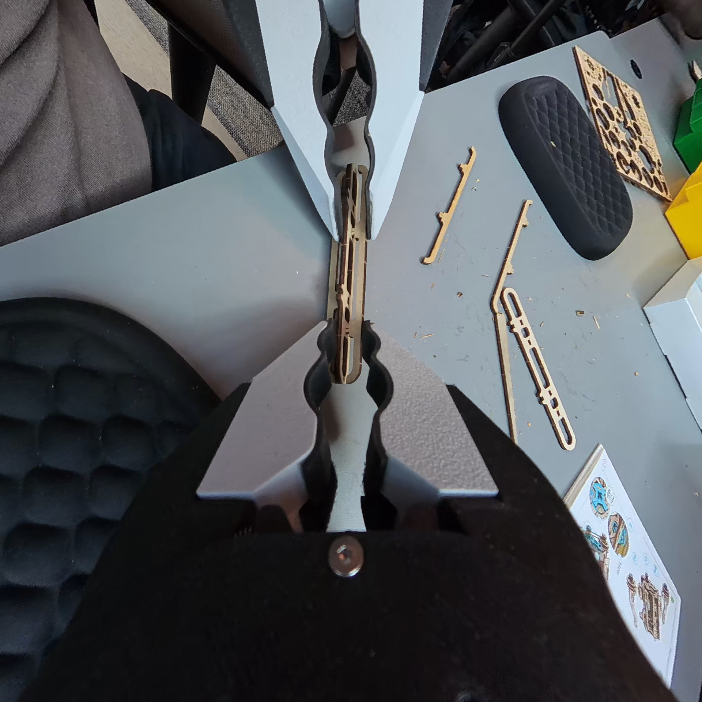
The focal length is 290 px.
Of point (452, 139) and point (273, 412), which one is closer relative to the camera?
point (273, 412)

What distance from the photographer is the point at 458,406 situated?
0.282ft

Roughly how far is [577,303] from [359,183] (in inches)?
9.02

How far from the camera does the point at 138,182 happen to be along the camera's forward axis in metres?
0.199

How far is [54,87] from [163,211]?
0.283 feet

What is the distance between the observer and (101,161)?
0.169 meters

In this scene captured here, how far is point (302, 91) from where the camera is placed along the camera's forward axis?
126mm

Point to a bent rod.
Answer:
(509, 300)

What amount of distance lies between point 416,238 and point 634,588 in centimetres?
29.9

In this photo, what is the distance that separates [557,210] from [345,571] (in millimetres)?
337

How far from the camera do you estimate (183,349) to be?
12.8 centimetres

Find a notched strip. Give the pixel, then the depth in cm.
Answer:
(450, 207), 21.5 cm

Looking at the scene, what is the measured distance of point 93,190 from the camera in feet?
0.542

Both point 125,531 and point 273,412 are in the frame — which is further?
point 273,412

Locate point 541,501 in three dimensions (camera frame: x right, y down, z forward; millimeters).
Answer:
(40, 32, 62)

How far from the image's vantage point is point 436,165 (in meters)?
0.222

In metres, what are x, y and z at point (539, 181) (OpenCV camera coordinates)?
(0.172, -0.155, 0.269)

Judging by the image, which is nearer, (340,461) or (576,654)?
(576,654)

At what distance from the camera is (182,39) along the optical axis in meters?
0.319

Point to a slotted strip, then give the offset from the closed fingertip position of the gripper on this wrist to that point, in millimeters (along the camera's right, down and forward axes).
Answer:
(535, 368), offset (139, 26, 66)
